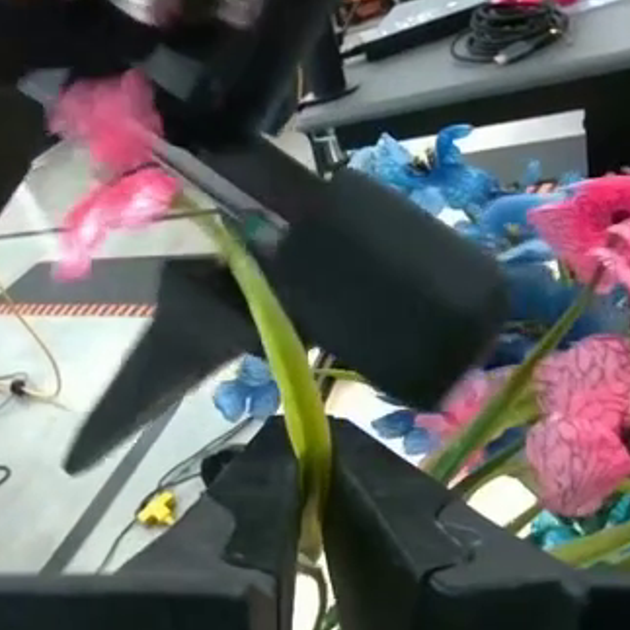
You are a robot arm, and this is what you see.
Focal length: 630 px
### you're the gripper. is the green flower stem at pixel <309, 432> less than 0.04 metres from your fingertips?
Yes

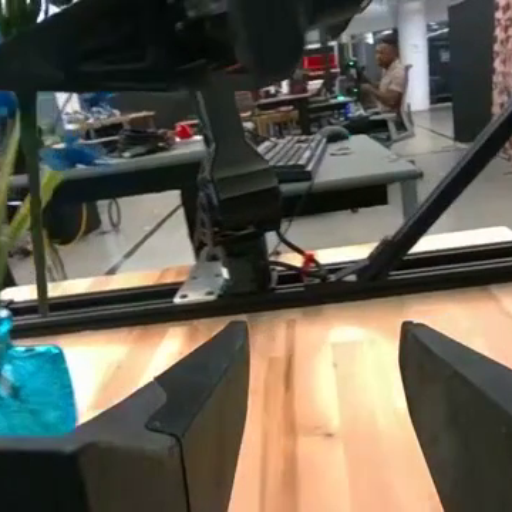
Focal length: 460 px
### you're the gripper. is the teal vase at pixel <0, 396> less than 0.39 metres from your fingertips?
Yes

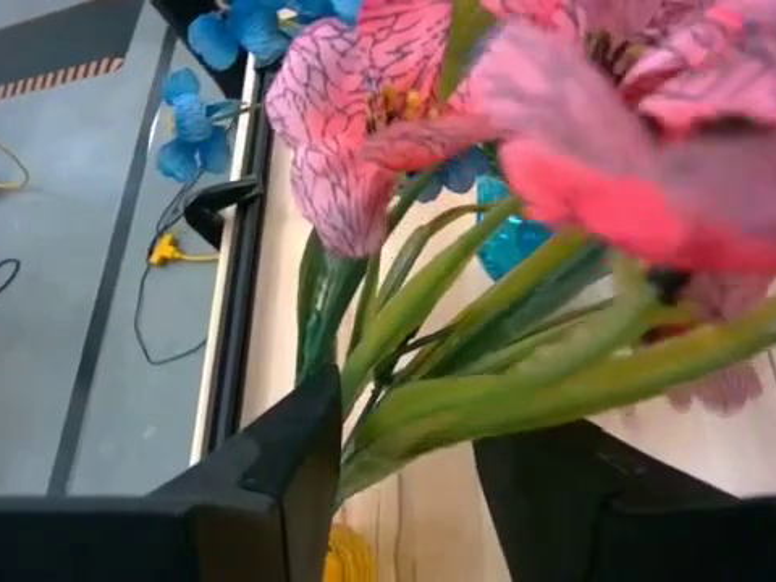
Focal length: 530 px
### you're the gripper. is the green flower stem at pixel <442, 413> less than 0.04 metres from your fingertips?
Yes

